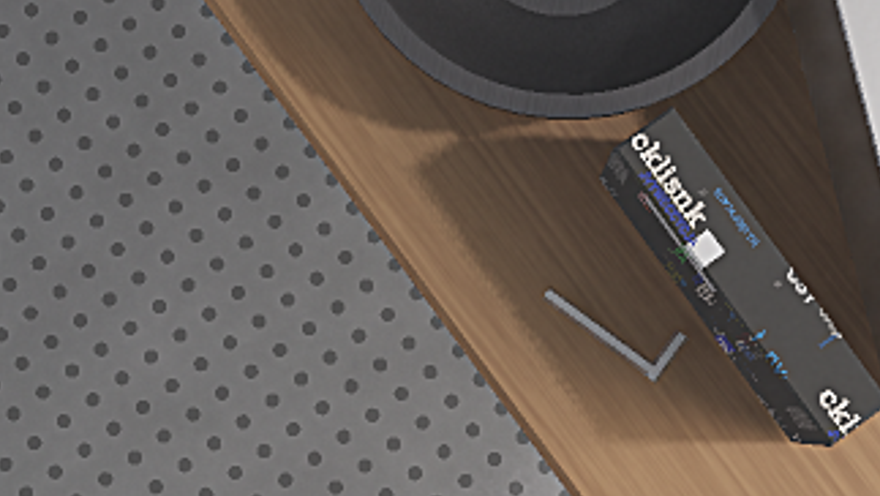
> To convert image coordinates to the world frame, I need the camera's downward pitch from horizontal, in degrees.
86 degrees
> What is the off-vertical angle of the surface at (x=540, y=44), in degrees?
54 degrees
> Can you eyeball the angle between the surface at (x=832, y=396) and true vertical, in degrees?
90 degrees
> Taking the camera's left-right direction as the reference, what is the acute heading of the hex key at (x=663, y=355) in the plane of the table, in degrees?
37 degrees
